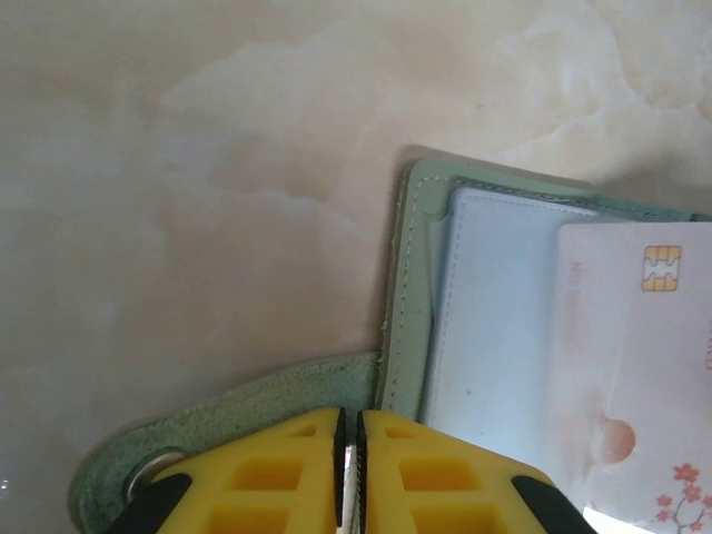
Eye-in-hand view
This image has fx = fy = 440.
Between the green snap strap at <245, 412> and point <287, 318>, the distance is 20 millimetres.
Between point <61, 404> and point <688, 249>, the distance is 134 millimetres.
Between point <166, 218> and point <612, 495>, the distance is 123 millimetres.
Between point <101, 352> and point <651, 387>, the distance is 120 millimetres.
The nearer to the camera, of point <101, 352> and point <651, 387>, is point <101, 352>.
The green snap strap at <245, 412> lies at roughly 86 millimetres from the camera.
From the viewpoint of this photo, point <61, 404> is 73 millimetres away.
